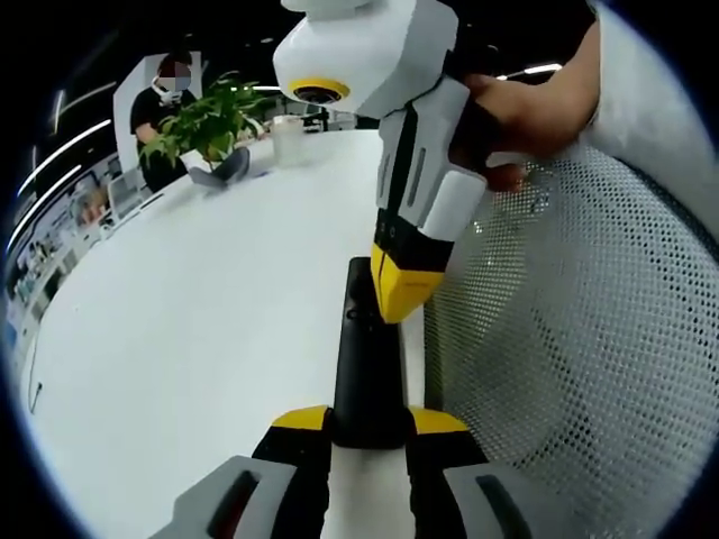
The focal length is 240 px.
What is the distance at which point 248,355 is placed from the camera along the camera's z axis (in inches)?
6.08

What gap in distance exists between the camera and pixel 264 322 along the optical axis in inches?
6.99

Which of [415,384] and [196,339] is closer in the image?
[415,384]

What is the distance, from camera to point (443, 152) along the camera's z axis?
0.065 metres

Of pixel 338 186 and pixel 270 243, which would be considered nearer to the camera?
pixel 270 243

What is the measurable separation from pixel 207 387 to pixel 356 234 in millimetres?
219

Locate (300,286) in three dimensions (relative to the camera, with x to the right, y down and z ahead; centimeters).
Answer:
(-6.4, -0.1, 20.7)

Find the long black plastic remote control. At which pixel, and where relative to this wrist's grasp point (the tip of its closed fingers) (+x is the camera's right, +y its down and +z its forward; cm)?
[365,358], offset (-0.1, -0.8, 1.4)

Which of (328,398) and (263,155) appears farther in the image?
(263,155)

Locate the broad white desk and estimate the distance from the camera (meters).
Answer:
(192,326), 0.171 meters

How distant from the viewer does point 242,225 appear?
30.7 cm

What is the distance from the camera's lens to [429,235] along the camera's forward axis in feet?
0.284

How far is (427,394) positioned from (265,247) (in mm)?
231

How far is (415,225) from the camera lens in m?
0.087

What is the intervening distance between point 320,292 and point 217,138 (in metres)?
0.570

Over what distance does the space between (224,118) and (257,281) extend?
1.737ft

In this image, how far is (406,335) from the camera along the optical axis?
162 mm

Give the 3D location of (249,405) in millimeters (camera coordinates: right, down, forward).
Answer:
(-79, 76, 126)

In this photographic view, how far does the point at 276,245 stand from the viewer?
25.9 centimetres
